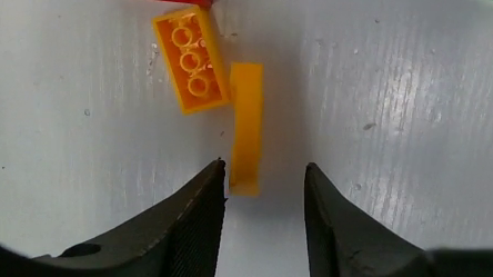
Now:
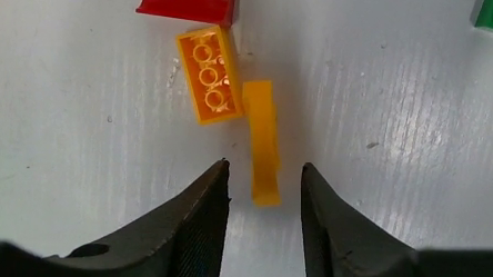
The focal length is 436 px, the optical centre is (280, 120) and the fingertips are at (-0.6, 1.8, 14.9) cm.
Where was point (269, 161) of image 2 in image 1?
[260, 149]
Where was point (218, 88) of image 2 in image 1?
[201, 74]
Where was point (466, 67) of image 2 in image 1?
[467, 39]
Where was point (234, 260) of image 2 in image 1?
[229, 253]
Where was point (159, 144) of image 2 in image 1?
[142, 136]
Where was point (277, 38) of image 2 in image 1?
[262, 16]
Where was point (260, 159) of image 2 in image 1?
[250, 148]
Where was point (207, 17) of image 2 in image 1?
out of view
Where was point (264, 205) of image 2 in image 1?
[254, 194]
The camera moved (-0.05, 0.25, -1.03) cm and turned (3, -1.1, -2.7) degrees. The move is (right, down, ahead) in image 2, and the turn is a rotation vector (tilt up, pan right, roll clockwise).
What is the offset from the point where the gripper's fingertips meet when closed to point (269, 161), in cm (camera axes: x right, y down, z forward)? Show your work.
Same point in image 1: (260, 149)
Lens distortion: small, but there's too little parallax to triangulate reliably
Estimated depth ≈ 14.9 cm
Right of the camera = (x - centre x) × depth / focal length = (269 - 280) × 14.9 / 436 = -0.4 cm
Down from the camera = (y - centre y) × depth / focal length = (161 - 120) × 14.9 / 436 = 1.4 cm
From the fingertips = (right, down, depth) - fingertips = (-0.4, 1.4, 14.9) - (-0.6, 1.8, 14.9) = (0.2, -0.4, 0.0) cm
Between the fingers? yes
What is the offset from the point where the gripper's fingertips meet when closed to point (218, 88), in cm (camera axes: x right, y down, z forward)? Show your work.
Same point in image 1: (201, 74)
Lens distortion: small
With the camera's turn undone = (201, 74) rotated by (-3, 1.1, 2.7) degrees = (212, 94)
Parallax in x = 212 - 218 = -6 px, too small to triangulate
Estimated depth ≈ 14.9 cm
Right of the camera = (x - centre x) × depth / focal length = (218 - 280) × 14.9 / 436 = -2.1 cm
Down from the camera = (y - centre y) × depth / focal length = (88 - 120) × 14.9 / 436 = -1.1 cm
From the fingertips = (right, down, depth) - fingertips = (-2.1, -1.1, 14.9) - (-0.6, 1.8, 14.9) = (-1.5, -2.9, 0.0) cm
Between the fingers? no
